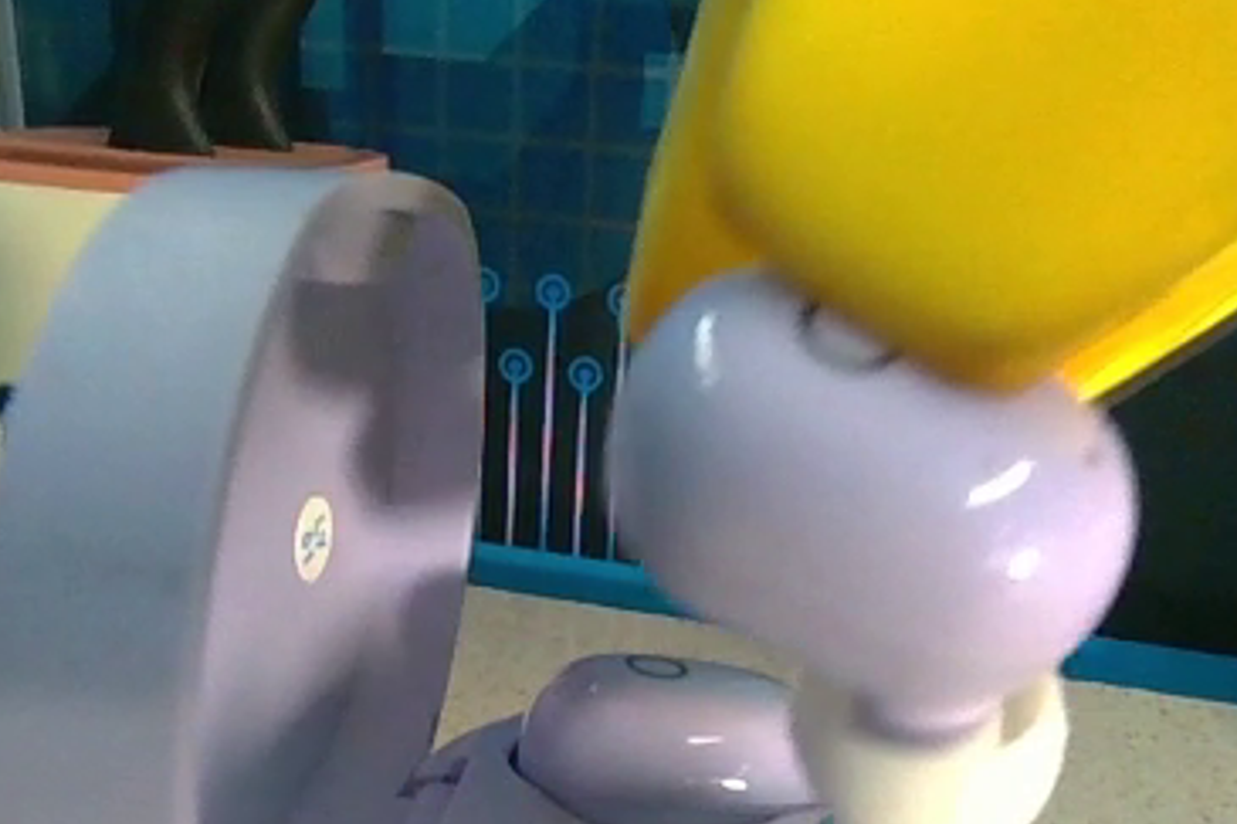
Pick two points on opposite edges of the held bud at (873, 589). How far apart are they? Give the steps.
Real size ≈ 1.9 cm
Edges: (616, 499), (1067, 657)
Size in pixels = √((1067 - 616)² + (657 - 499)²) = 478 px
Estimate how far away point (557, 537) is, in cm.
69.7
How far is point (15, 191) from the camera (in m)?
0.371
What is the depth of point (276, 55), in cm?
44.2
